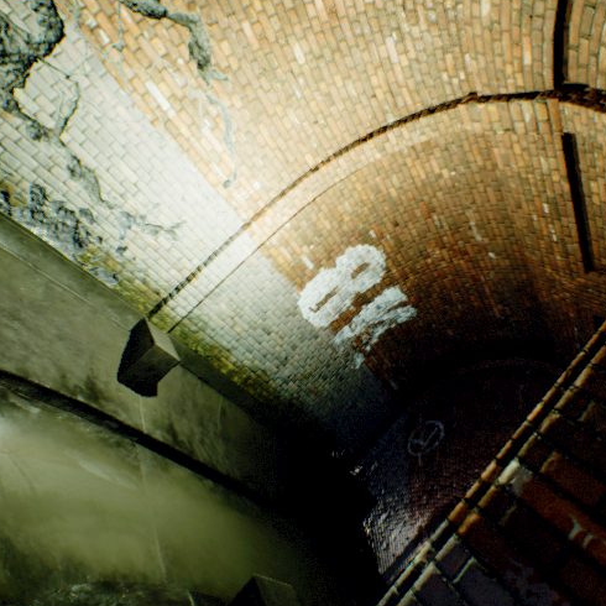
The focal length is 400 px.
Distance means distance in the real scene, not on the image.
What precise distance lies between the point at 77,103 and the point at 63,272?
1638mm

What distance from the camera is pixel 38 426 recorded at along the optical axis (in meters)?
3.04

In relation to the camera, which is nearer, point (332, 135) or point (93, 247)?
point (93, 247)

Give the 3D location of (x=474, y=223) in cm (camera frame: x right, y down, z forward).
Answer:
(242, -113, 537)

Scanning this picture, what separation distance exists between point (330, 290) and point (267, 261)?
3.87 ft

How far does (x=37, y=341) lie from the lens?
365 centimetres

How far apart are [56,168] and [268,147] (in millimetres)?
2201

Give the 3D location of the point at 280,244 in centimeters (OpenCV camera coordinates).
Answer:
(-29, -81, 549)

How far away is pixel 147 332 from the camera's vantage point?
4.59 metres

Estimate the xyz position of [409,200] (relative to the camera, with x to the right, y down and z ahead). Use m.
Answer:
(1.52, -1.43, 5.43)

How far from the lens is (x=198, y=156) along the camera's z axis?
14.9 feet

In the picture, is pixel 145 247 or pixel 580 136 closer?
pixel 580 136

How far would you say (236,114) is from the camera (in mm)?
4492

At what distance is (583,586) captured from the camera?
0.87 metres

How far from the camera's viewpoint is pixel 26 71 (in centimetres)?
338

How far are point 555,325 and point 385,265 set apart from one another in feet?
9.32

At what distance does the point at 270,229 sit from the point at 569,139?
3.38 metres

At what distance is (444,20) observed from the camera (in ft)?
11.7

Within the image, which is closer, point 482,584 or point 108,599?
point 482,584

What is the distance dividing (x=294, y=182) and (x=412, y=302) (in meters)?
3.03

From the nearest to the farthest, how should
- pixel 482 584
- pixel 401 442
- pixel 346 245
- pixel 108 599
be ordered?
1. pixel 482 584
2. pixel 108 599
3. pixel 346 245
4. pixel 401 442

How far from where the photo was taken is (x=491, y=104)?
3.62 meters

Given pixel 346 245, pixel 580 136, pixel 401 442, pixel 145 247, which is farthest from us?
pixel 401 442
